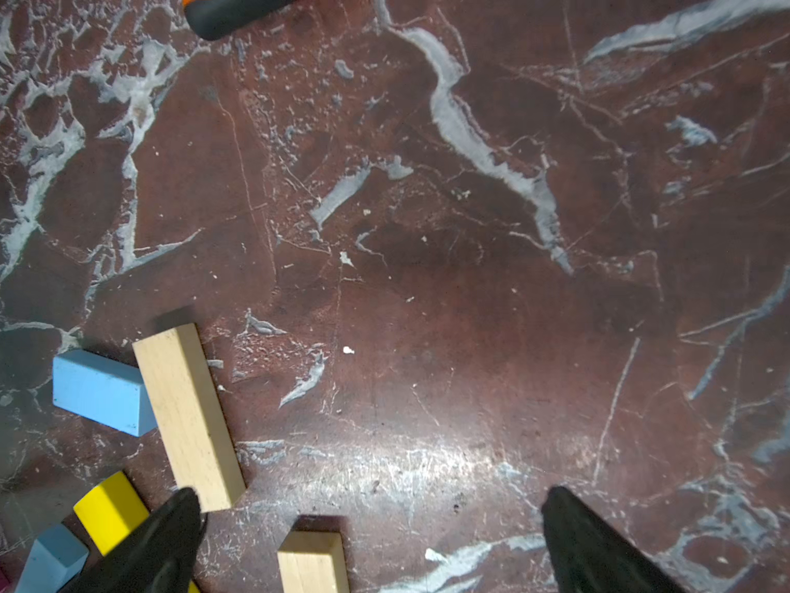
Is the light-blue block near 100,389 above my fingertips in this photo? yes
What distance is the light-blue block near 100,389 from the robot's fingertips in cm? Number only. 17.4
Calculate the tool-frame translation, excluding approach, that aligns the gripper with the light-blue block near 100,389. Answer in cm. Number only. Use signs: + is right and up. [-14.7, -3.5]
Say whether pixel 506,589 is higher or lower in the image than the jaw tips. lower
